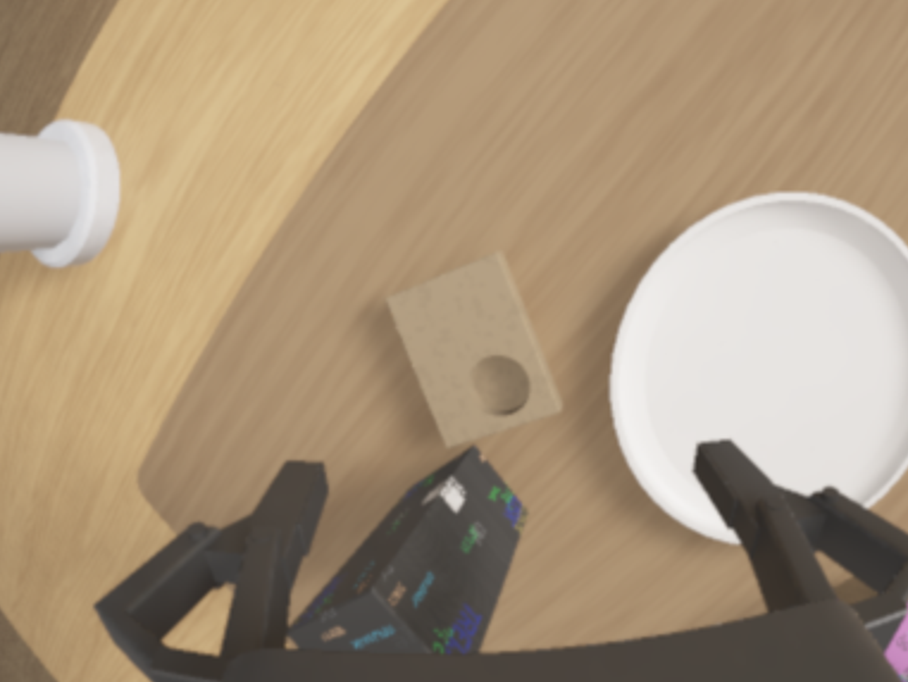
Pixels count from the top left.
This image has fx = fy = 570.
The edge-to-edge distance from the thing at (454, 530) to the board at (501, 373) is 0.4cm.
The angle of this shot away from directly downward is 19°.
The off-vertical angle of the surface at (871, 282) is 89°.
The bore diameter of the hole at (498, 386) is 2.6cm.
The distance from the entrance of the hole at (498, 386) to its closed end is 0.9cm.
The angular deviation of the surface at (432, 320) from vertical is 90°.
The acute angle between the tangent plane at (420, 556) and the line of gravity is 0°.
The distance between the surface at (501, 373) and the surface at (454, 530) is 7.5cm.
